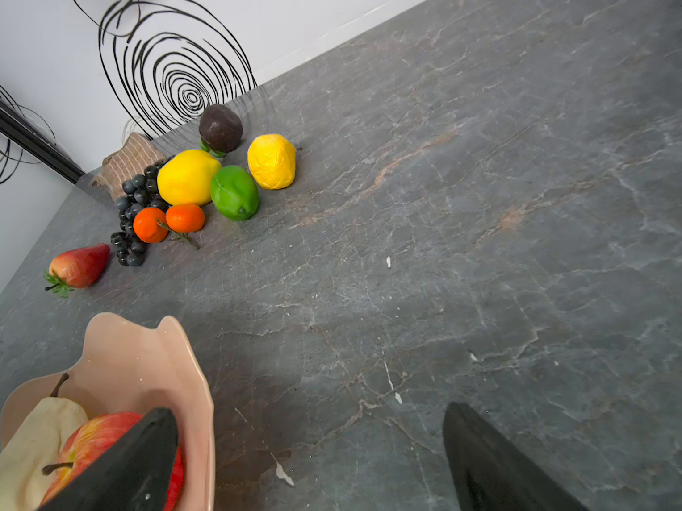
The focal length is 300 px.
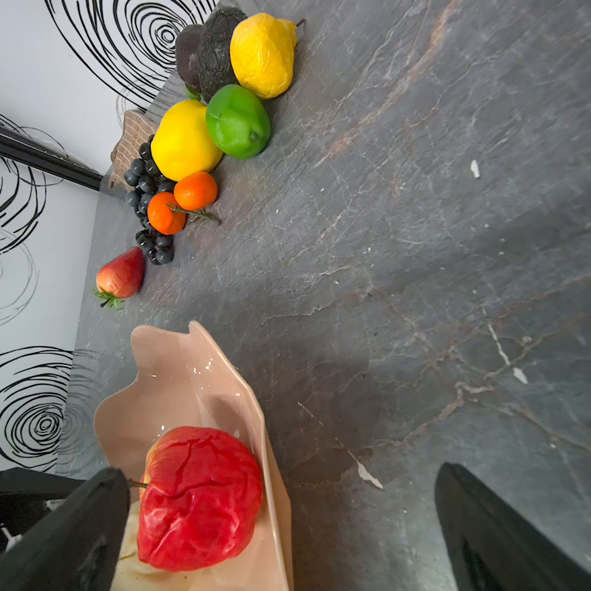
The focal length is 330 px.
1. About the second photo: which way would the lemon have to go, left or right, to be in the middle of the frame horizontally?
Right.
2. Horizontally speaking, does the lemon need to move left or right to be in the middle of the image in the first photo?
Right.
